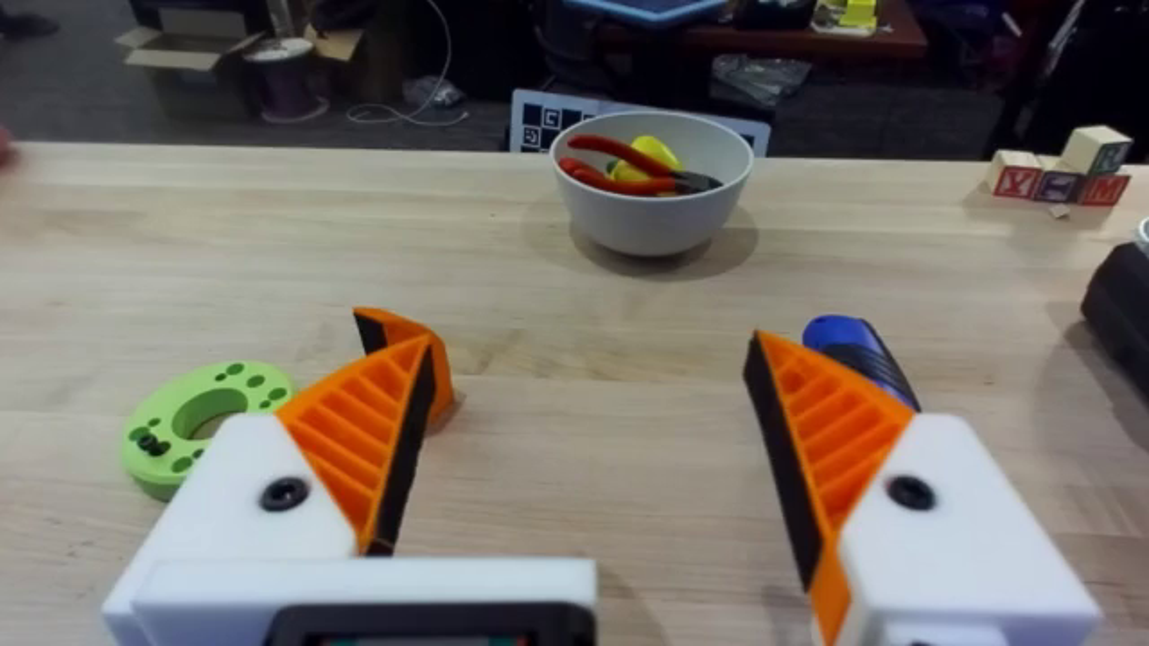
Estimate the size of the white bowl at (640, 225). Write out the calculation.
Actual size ≈ 12.7 cm
Opposite edges: (559, 183), (744, 183)
Size in pixels = 744 − 559 = 185 px
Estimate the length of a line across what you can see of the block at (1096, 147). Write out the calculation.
Actual size ≈ 3.9 cm
Opposite edges: (1084, 172), (1107, 127)
Size in pixels = √((1107 − 1084)² + (172 − 127)²) = 51 px
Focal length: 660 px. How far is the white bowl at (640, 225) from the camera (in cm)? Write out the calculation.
Depth = focal length × actual size ÷ size in pixels = 660 × 12.7 ÷ 185 = 45.3 cm
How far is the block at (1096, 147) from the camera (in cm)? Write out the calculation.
Depth = focal length × actual size ÷ size in pixels = 660 × 3.9 ÷ 51 = 50.5 cm
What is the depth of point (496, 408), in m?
0.39
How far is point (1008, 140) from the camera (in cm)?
237.0
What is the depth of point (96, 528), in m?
0.33
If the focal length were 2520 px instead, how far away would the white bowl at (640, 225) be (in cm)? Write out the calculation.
Depth = focal length × actual size ÷ size in pixels = 2520 × 12.7 ÷ 185 = 173.0 cm
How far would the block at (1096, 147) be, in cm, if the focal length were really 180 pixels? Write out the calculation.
Depth = focal length × actual size ÷ size in pixels = 180 × 3.9 ÷ 51 = 13.8 cm
